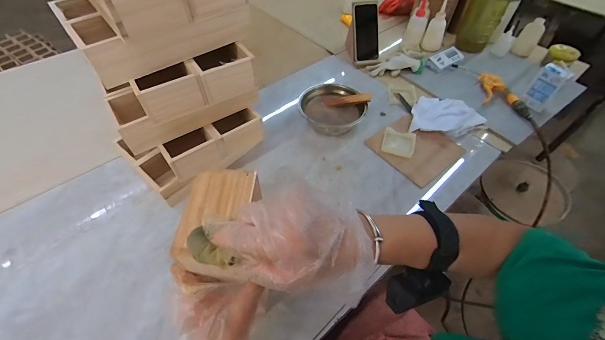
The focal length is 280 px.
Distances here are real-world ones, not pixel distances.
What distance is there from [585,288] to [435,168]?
1.614ft

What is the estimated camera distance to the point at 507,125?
0.843 meters

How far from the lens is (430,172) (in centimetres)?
67.9

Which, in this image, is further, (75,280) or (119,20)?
(75,280)

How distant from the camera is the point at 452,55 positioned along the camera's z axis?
95.0 cm

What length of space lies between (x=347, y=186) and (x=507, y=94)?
58.4 cm

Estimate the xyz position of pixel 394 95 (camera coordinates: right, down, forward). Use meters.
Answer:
(0.270, -0.221, 0.827)

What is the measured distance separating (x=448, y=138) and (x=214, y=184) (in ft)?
2.135

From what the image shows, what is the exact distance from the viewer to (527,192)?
124.7 centimetres

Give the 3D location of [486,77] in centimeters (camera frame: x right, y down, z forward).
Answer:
(56.7, -28.5, 86.4)

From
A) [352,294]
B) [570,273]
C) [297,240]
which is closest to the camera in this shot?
[297,240]

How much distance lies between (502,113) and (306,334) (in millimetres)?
835

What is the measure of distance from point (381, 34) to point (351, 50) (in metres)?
0.390

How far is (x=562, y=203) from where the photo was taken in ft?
4.180

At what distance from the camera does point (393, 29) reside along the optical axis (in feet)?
4.117

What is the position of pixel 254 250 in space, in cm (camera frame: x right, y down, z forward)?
(-3.6, 5.9, 20.6)

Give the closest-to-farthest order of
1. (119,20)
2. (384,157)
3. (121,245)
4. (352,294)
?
(119,20) < (352,294) < (121,245) < (384,157)

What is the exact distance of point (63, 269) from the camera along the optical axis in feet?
1.698

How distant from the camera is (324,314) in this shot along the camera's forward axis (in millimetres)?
471

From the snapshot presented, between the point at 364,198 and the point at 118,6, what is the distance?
21.44 inches

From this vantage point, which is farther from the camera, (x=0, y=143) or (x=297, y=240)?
(x=0, y=143)

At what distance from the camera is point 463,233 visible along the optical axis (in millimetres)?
269

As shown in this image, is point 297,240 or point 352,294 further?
point 352,294
